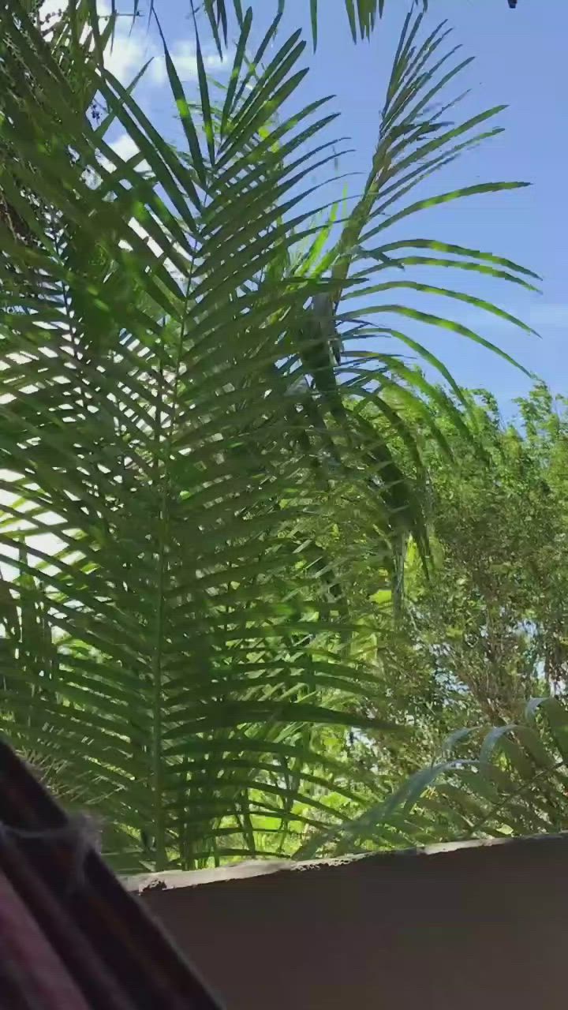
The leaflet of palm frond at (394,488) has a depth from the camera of 296 centimeters.
